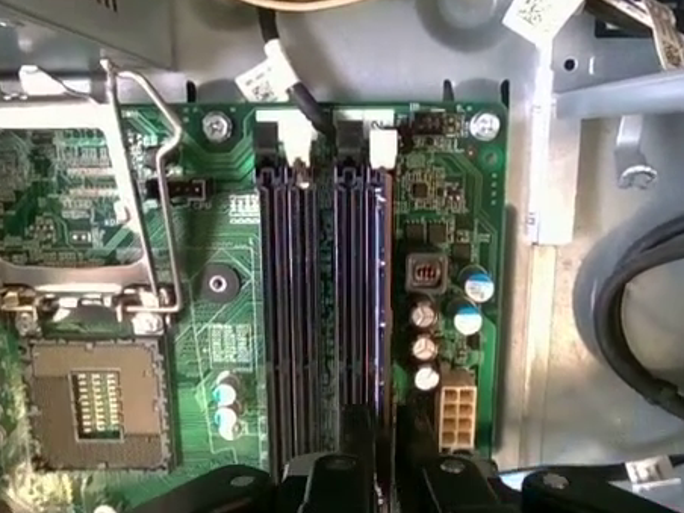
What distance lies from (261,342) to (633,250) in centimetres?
11.4

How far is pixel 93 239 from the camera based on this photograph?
0.167 metres

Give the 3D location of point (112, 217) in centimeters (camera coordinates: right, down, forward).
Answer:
(-6.3, -1.1, 16.6)

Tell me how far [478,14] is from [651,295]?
0.101 meters

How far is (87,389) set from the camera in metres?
0.175

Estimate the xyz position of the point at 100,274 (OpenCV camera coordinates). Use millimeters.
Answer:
(-65, 5, 161)

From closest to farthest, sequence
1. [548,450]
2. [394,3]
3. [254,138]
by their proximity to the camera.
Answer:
1. [254,138]
2. [394,3]
3. [548,450]

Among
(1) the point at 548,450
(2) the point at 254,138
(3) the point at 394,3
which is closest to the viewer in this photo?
(2) the point at 254,138

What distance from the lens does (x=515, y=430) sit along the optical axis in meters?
0.191

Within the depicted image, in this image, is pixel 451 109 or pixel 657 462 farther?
pixel 657 462

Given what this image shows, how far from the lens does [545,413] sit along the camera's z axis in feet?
0.631

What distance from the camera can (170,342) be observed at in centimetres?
17.3

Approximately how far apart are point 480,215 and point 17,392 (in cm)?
14.4

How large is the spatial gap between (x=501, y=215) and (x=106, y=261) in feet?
0.365

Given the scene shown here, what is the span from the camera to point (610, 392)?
19.1cm

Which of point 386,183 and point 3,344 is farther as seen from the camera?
point 3,344

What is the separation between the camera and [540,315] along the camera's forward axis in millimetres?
185

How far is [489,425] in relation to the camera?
181 millimetres

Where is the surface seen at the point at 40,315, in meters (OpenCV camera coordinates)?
(-0.085, 0.017, 0.168)

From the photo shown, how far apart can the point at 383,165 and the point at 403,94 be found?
0.107ft

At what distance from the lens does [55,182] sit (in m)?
0.164

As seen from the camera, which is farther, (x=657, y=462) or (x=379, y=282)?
(x=657, y=462)

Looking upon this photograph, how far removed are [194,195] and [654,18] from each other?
11.4 centimetres
